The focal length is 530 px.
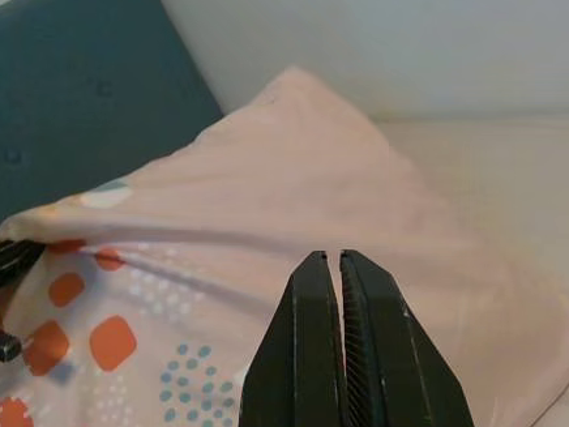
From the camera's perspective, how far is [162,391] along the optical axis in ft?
1.01

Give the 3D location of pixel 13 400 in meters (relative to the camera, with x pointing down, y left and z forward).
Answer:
(0.111, 0.161, 0.315)

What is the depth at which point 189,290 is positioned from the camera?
13.36 inches

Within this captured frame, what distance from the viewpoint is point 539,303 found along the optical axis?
46.8 cm

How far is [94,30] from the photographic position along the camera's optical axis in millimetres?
935

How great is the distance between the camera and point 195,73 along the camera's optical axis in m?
1.09

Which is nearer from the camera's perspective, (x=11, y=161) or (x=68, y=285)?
(x=68, y=285)

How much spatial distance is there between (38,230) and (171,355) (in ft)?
0.39

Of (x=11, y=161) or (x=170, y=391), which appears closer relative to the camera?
(x=170, y=391)

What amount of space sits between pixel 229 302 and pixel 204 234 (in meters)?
0.06

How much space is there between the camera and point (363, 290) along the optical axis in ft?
0.29

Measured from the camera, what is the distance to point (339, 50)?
0.87 meters

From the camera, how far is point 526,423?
434 millimetres

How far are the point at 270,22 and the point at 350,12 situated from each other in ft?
0.51

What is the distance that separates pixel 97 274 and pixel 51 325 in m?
0.04

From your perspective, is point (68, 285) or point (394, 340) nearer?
point (394, 340)

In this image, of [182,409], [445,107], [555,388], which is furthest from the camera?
[445,107]

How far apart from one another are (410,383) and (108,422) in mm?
276

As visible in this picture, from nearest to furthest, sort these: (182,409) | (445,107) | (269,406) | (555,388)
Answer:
(269,406), (182,409), (555,388), (445,107)

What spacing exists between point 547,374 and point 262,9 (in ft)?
2.34

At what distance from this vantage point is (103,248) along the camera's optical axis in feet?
1.16

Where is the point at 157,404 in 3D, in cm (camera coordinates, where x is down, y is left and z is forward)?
(11.0, 7.3, 30.7)

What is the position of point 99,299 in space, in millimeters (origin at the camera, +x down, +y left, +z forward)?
(55, 119, 341)
